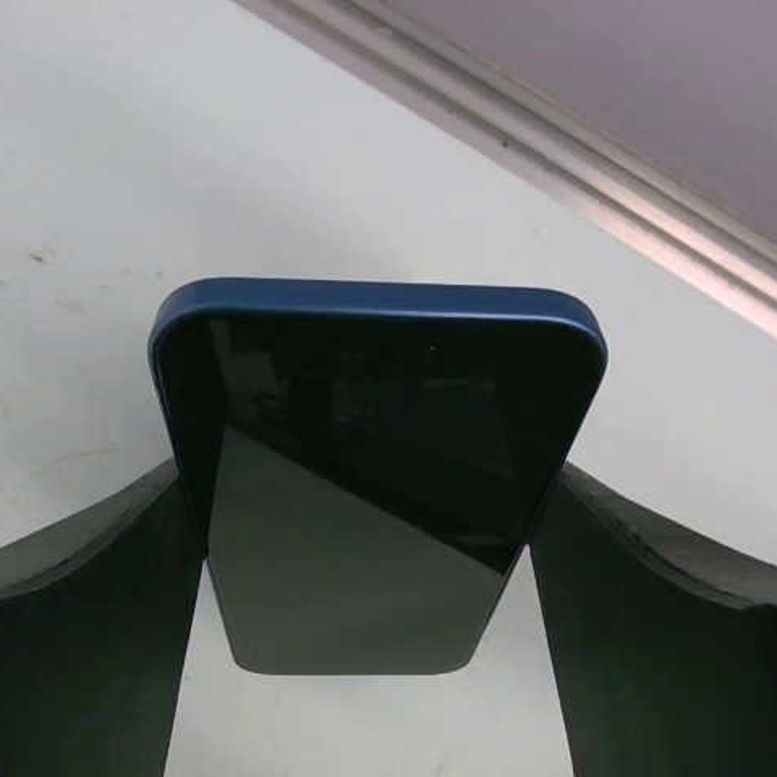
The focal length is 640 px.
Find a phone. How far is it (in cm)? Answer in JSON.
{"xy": [371, 436], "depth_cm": 10.8}
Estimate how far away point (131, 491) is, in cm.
11.4
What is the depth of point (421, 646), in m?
0.174
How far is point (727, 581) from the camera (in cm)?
7.4
